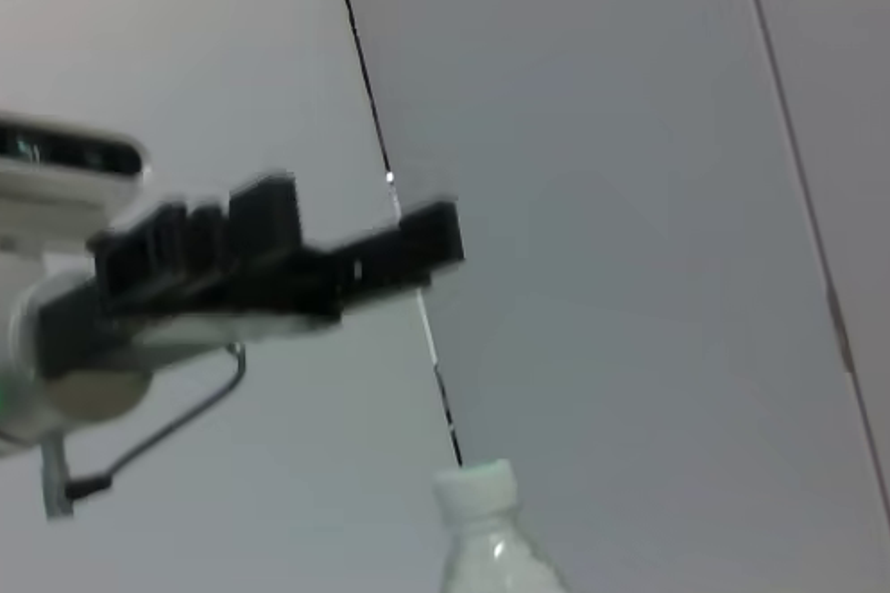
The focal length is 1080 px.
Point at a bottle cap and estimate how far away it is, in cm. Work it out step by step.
Pixel: (473, 491)
Endpoints: (437, 499), (516, 484)
Apparent span = √((516 − 437)² + (499 − 484)²) = 80 px
Actual span ≈ 3.2 cm
Depth = focal length × actual span / apparent span = 1080 × 3.2 / 80 = 43.2 cm
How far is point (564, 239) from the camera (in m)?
0.800
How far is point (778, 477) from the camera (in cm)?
67.9
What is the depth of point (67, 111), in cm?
87.3
